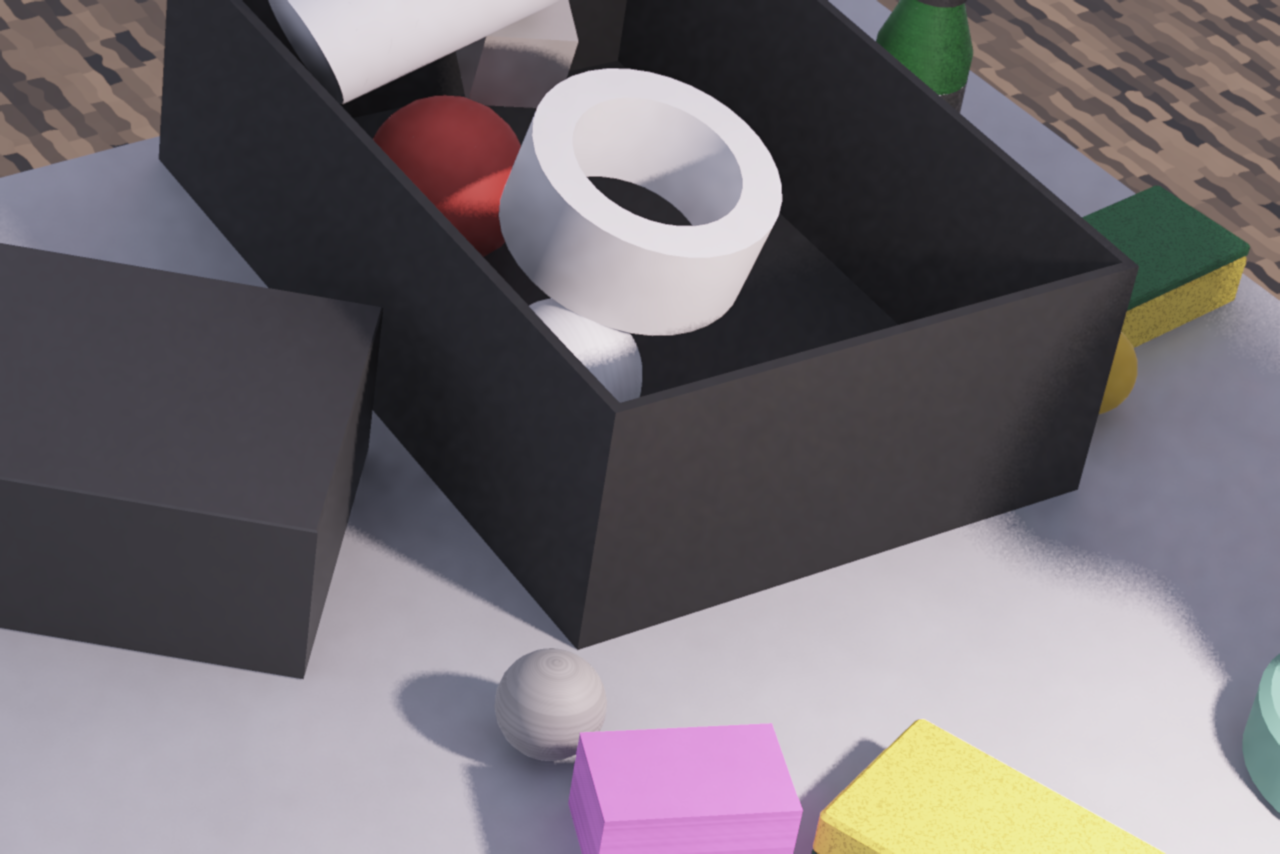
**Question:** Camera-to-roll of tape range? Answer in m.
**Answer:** about 1.34 metres

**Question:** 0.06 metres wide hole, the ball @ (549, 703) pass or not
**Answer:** yes

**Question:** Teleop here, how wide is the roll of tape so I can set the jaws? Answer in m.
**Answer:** about 0.11 metres

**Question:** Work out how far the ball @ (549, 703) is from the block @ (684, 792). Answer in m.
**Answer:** about 0.07 metres

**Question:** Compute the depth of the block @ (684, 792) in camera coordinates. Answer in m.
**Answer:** about 1.20 metres

